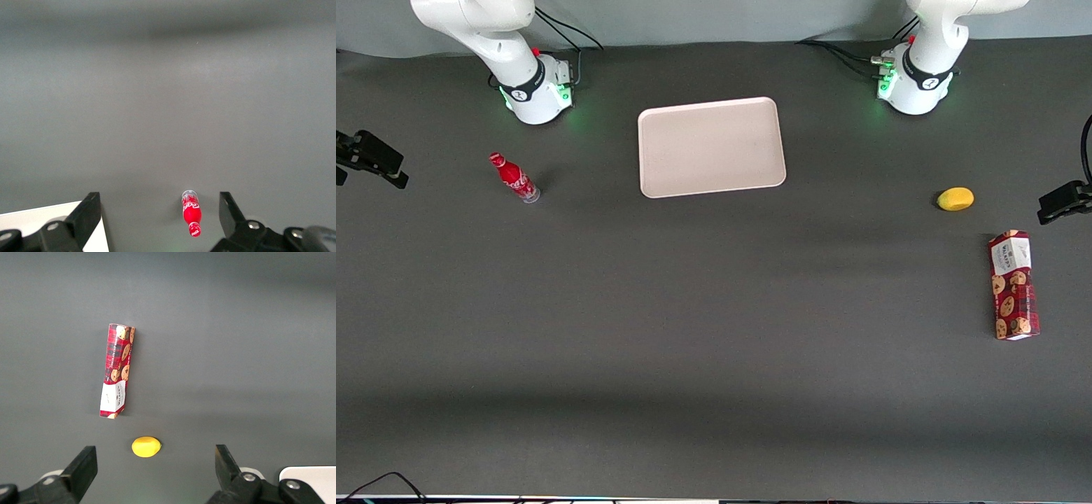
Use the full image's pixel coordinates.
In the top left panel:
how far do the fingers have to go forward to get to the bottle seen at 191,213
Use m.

approximately 0.373 m

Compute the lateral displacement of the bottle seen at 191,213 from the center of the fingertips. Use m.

right by 0.067 m

